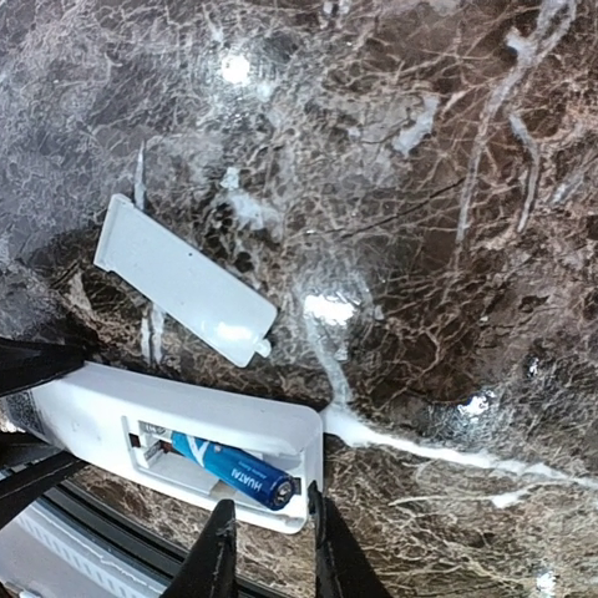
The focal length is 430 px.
Would a 3 cm advance of the TCP along its approach vector fall short of the blue battery at <256, 479>? (yes/no)
no
